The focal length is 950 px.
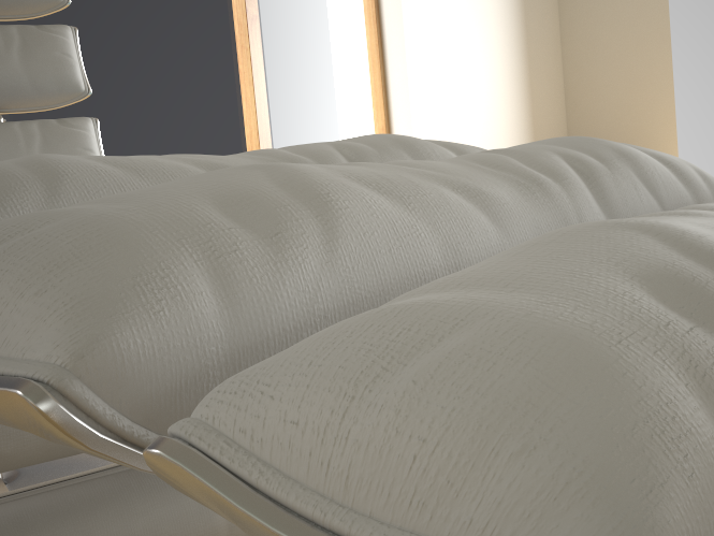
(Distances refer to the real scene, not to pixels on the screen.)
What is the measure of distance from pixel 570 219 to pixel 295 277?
205mm

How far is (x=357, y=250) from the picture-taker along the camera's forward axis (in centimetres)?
35

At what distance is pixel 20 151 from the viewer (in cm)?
140

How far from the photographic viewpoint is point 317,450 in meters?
0.21

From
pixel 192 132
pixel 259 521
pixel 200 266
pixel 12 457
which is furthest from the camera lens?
pixel 192 132

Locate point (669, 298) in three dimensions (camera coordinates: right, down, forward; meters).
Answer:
(0.08, 0.01, 0.24)

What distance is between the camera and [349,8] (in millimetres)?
4414

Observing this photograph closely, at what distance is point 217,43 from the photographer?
3658 millimetres

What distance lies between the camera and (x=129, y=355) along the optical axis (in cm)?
27

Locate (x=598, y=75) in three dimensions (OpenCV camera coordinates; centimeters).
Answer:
(160, -127, 615)

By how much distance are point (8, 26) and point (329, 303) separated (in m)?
1.30

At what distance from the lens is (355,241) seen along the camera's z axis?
36 centimetres

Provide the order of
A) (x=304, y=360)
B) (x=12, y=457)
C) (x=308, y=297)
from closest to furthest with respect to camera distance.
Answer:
(x=304, y=360), (x=308, y=297), (x=12, y=457)

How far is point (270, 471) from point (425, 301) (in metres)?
0.06

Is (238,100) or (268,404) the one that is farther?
(238,100)

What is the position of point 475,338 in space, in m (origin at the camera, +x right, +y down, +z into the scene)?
(0.03, 0.02, 0.21)

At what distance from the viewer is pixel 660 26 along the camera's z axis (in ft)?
19.3

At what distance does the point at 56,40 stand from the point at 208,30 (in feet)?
7.21

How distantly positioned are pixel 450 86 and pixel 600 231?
4751 mm

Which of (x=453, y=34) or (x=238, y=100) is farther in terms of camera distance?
(x=453, y=34)

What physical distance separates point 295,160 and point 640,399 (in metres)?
0.42

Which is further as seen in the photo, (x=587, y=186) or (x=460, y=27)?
(x=460, y=27)

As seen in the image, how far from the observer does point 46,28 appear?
1497mm
